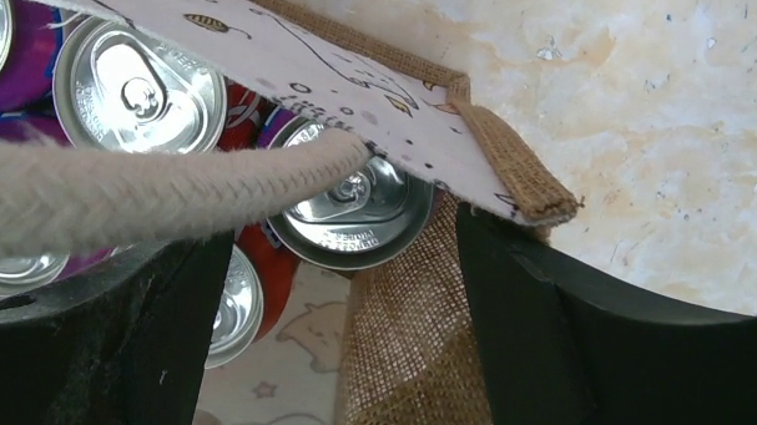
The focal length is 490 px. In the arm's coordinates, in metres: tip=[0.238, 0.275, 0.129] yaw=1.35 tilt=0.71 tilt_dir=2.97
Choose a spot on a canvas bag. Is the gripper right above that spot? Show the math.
Canvas bag: pixel (412, 382)
Spot straight below the gripper: (346, 207)
Gap right in the image: about 0.021 m
Gap up in the image: about -0.054 m
Image right, in the arm's axes = (cos(yaw), sin(yaw)) = (cos(1.35), sin(1.35)) = (0.219, 0.976)
Image up, in the arm's axes = (-sin(yaw), cos(yaw)) = (-0.976, 0.219)
Move = gap right * image right + gap up * image up = 0.021 * (0.219, 0.976) + (-0.054) * (-0.976, 0.219) = (0.057, 0.009) m
New position = tip + move = (0.238, 0.275) + (0.057, 0.009) = (0.295, 0.284) m
Distance to move = sqrt(0.057^2 + 0.009^2) = 0.058 m
Lined up (within 0.02 m)? 0.058 >= 0.02, so no
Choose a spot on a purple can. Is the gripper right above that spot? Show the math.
Purple can: pixel (10, 36)
Spot straight below the gripper: (346, 207)
Gap right in the image: about -0.100 m
Gap up in the image: about 0.051 m
Image right, in the arm's axes = (cos(yaw), sin(yaw)) = (cos(1.35), sin(1.35)) = (0.219, 0.976)
Image up, in the arm's axes = (-sin(yaw), cos(yaw)) = (-0.976, 0.219)
Move = gap right * image right + gap up * image up = -0.100 * (0.219, 0.976) + 0.051 * (-0.976, 0.219) = (-0.072, -0.086) m
New position = tip + move = (0.238, 0.275) + (-0.072, -0.086) = (0.166, 0.189) m
Distance to move = sqrt((-0.072)^2 + (-0.086)^2) = 0.112 m
Lined up (within 0.02 m)? 0.112 >= 0.02, so no
